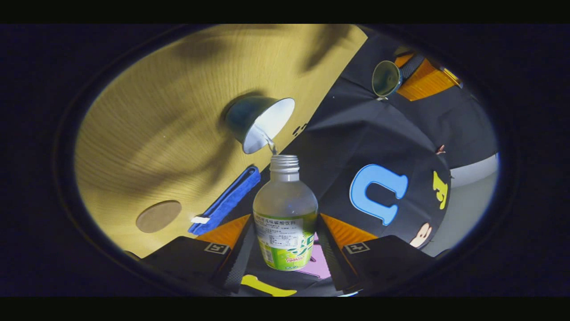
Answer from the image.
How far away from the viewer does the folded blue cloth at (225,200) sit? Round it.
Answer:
13 inches
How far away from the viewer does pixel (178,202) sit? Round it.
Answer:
6 inches
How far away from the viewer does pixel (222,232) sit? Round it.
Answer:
4 inches
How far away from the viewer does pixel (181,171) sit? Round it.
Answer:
5 inches
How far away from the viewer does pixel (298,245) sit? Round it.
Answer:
4 inches
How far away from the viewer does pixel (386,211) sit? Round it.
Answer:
17 inches
